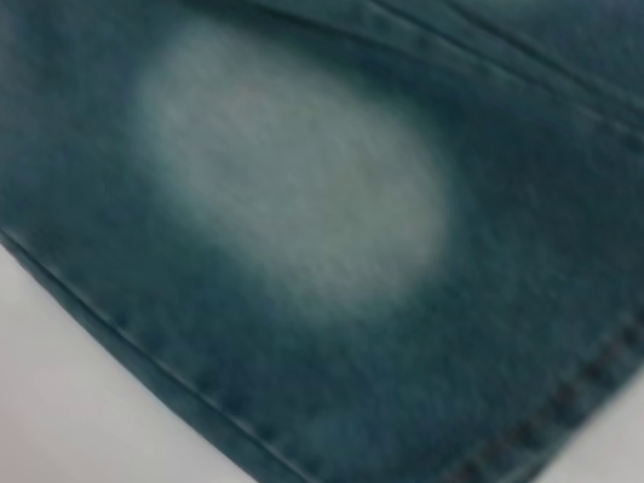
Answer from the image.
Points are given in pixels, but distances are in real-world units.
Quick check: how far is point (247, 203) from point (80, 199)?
8.7 cm
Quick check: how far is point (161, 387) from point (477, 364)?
13.0 cm
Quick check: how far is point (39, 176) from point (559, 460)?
26.9 cm
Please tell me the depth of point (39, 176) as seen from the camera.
36.5 cm
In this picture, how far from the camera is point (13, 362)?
33.7 cm
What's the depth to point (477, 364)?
26.7 cm
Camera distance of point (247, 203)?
32.1 cm
